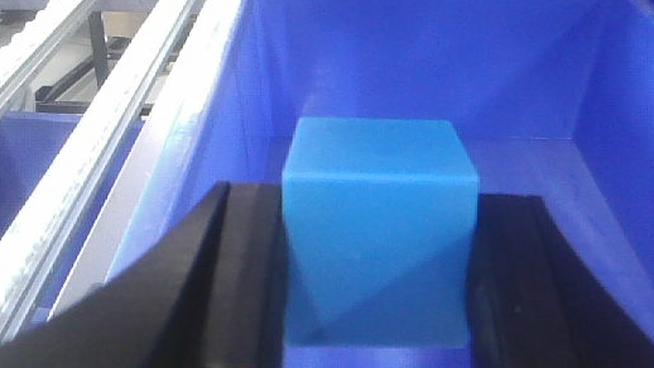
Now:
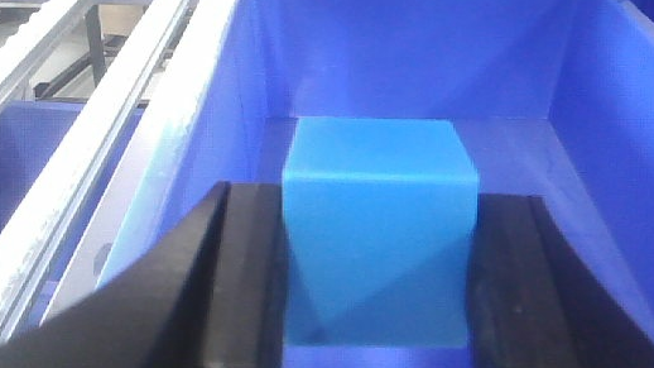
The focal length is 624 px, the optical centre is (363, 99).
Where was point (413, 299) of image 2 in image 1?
moved
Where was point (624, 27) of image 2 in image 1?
out of view
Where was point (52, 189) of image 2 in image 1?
[40, 215]
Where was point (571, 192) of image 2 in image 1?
[599, 222]
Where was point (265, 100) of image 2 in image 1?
[270, 118]
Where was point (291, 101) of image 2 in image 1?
[296, 119]
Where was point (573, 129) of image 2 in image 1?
[600, 152]
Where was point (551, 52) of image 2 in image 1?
[575, 68]
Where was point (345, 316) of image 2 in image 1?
moved
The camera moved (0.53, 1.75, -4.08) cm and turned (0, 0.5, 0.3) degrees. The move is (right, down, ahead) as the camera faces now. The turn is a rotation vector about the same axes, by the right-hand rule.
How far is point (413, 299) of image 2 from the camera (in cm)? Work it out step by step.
Match in image 1: it moved, so can't triangulate
Depth ≈ 11.7 cm
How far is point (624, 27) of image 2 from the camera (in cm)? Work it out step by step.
Match in image 1: out of view, so can't triangulate
Depth ≈ 51.8 cm
